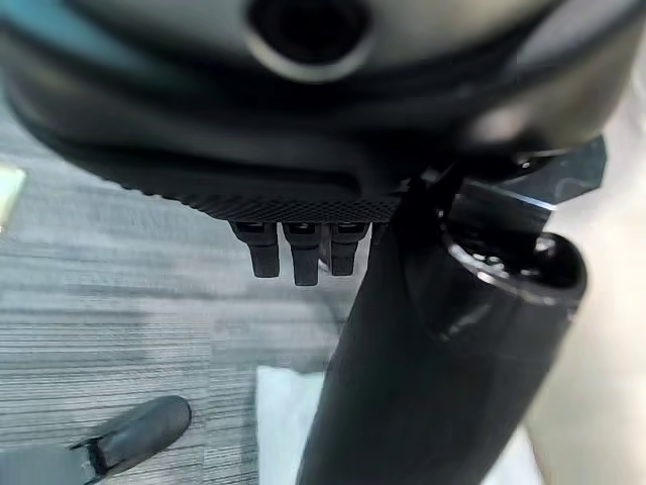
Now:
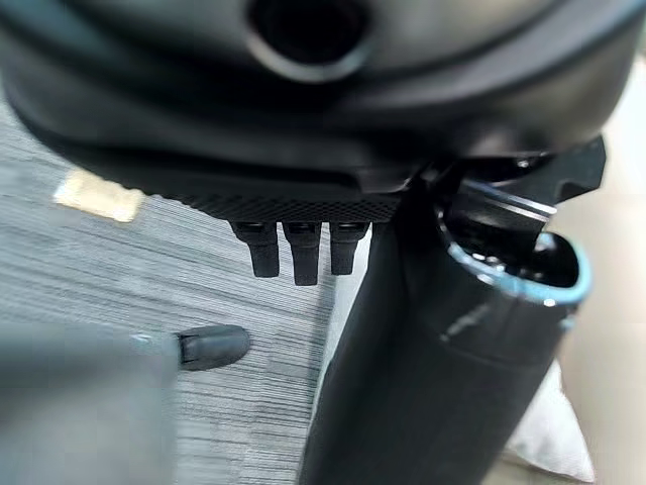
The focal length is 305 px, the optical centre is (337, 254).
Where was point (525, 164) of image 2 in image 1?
on the gripper
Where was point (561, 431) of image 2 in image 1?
hidden
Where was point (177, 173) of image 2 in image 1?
on the gripper
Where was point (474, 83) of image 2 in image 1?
moved
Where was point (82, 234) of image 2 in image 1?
out of view
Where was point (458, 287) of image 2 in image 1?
on the gripper
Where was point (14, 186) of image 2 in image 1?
out of view
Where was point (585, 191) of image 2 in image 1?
on the gripper
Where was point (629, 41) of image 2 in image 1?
on the gripper
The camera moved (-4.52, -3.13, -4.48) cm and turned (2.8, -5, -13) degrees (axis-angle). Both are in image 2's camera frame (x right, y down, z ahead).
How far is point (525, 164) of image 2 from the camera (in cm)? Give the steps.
In image 1: it moves with the camera, so can't triangulate
Estimated depth ≈ 6.5 cm
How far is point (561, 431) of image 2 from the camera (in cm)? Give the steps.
In image 1: hidden, so can't triangulate
Estimated depth ≈ 39.1 cm
